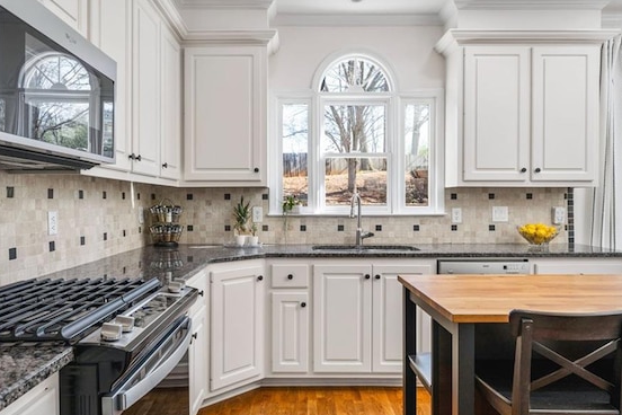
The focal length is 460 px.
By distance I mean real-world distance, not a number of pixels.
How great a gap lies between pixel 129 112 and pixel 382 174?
205cm

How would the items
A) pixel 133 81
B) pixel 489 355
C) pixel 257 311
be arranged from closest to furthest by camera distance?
pixel 489 355
pixel 133 81
pixel 257 311

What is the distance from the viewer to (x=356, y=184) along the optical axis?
365 cm

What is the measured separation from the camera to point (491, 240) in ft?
11.8

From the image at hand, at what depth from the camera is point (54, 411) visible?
1010mm

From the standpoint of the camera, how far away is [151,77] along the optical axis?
8.43ft

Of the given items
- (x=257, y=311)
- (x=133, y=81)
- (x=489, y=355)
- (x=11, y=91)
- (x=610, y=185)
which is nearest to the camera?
(x=11, y=91)

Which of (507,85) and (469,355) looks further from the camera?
(507,85)

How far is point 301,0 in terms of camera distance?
3262mm

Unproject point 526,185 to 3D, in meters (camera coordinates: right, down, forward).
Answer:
(1.53, -0.16, 3.32)

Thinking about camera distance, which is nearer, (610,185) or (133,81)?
(133,81)

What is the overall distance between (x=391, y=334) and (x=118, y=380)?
217cm

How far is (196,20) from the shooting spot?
10.5 ft

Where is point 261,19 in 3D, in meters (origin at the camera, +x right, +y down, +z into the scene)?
(-0.34, -1.31, 3.19)

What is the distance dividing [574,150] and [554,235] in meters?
0.61

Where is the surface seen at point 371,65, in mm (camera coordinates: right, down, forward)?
(474, -1116, 3637)

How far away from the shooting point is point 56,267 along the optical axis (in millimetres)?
2059

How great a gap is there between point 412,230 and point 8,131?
2911mm

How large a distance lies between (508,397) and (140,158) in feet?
6.38

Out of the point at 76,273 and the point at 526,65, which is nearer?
the point at 76,273

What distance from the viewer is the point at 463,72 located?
3271 mm

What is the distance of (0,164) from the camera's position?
150 cm

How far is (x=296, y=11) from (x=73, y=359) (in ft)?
9.99
